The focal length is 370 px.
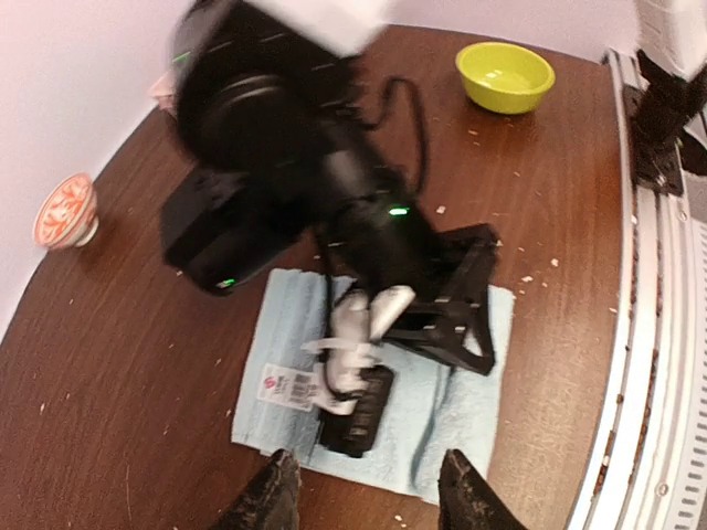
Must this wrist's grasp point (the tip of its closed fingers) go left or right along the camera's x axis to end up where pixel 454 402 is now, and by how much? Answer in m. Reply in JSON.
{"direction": "right", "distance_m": 0.065}

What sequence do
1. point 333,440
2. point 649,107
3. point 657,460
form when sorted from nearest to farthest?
point 333,440 → point 657,460 → point 649,107

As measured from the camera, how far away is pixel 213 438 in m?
0.277

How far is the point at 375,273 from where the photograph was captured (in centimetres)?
19.7

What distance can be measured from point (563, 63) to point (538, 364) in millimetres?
445

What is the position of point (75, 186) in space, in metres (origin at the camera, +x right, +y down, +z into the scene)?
(-0.400, -0.126, 0.402)

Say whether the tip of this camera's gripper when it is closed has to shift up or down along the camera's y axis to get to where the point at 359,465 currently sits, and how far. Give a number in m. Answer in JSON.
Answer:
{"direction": "down", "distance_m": 0.086}

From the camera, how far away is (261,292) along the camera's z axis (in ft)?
1.090

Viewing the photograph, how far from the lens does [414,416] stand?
258 mm

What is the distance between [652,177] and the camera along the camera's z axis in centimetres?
31.0

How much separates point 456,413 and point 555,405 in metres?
0.081

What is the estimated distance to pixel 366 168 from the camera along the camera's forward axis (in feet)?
0.588

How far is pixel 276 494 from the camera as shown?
7.1 cm

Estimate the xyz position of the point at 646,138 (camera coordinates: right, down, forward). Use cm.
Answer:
(33.7, -16.3, 33.2)

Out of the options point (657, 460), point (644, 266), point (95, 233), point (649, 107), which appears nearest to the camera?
point (657, 460)

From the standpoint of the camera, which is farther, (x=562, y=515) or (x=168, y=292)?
(x=168, y=292)

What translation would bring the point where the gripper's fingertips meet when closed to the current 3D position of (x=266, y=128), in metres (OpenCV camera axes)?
(-0.034, -0.103, 0.024)

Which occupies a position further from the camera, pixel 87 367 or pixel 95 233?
pixel 95 233

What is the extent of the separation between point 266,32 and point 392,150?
0.300 m

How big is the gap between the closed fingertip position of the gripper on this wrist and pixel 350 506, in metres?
0.189

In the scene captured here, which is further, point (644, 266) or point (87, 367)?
point (87, 367)

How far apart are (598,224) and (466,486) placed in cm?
33.1

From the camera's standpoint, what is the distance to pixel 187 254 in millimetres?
187

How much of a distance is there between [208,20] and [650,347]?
0.368 m

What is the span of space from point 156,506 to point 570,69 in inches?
28.36

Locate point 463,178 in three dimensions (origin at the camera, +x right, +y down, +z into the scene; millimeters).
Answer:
(101, -99, 357)

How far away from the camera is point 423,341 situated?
0.198 meters
